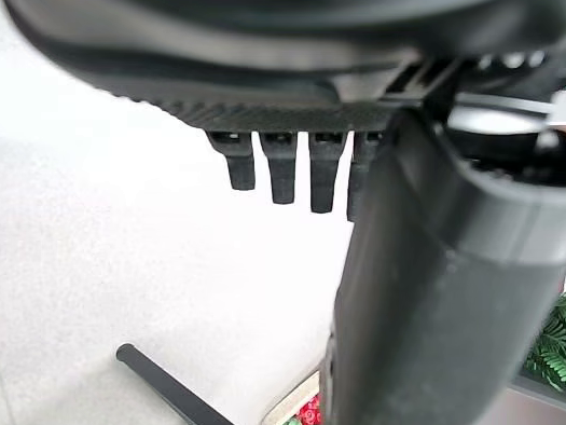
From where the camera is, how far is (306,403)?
0.981 m

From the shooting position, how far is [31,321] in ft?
1.612

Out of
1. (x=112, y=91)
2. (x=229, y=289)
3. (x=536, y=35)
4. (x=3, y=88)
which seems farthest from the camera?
(x=229, y=289)

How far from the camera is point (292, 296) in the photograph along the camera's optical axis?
99.5cm

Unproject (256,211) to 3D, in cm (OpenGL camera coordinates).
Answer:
(-6.7, 0.2, -83.8)

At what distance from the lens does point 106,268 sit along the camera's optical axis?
1.860ft

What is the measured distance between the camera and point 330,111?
71 mm

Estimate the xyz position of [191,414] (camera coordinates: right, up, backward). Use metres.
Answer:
(-0.128, -0.283, -0.444)

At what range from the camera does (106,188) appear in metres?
0.560

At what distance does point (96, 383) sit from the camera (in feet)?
1.860

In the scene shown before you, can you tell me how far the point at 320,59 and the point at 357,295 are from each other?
0.149ft

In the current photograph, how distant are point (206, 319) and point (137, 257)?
0.764ft

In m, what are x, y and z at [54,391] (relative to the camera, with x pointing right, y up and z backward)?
(-0.365, -0.286, -0.518)

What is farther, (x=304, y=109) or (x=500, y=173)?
(x=304, y=109)

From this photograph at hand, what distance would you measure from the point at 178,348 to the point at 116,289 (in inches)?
7.95

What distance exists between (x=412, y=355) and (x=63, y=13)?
8.1cm

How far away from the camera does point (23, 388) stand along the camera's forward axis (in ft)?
1.596

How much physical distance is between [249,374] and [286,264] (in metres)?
0.321

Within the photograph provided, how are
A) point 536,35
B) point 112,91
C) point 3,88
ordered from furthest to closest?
point 3,88 > point 112,91 > point 536,35

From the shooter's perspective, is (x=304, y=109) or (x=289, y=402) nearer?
(x=304, y=109)

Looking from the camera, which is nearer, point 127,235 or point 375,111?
point 375,111

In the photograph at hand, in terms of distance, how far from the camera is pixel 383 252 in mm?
61

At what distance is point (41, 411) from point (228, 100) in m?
0.661
